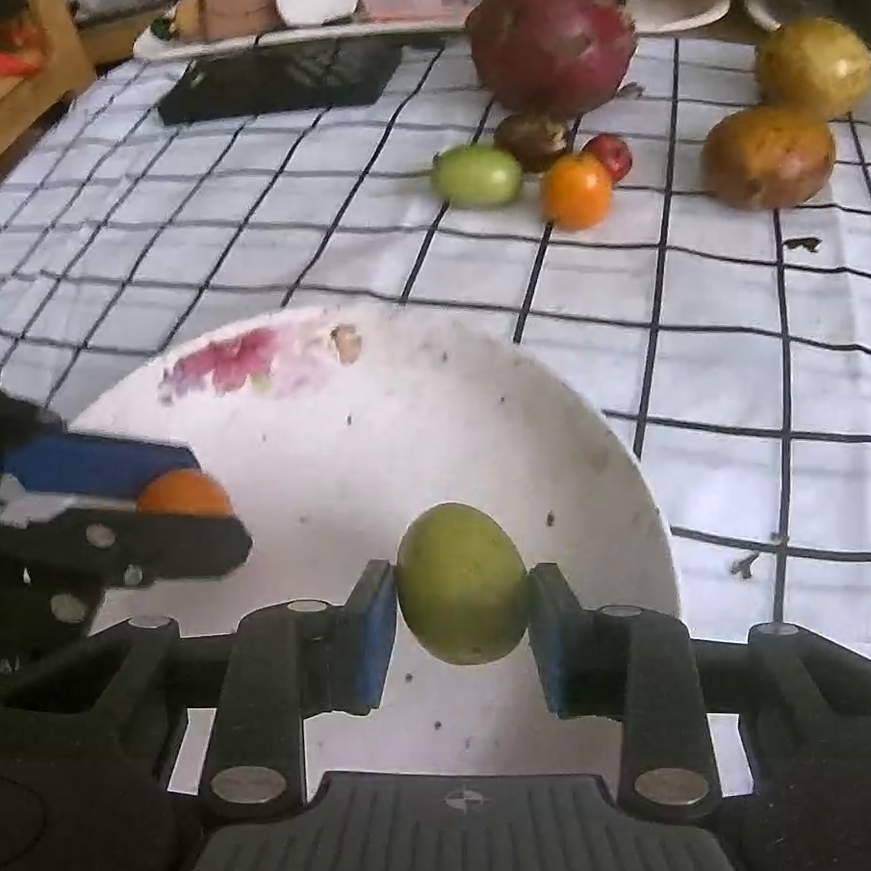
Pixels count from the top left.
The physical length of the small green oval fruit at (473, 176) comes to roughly 4 centimetres.
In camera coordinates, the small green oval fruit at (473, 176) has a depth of 28 centimetres.
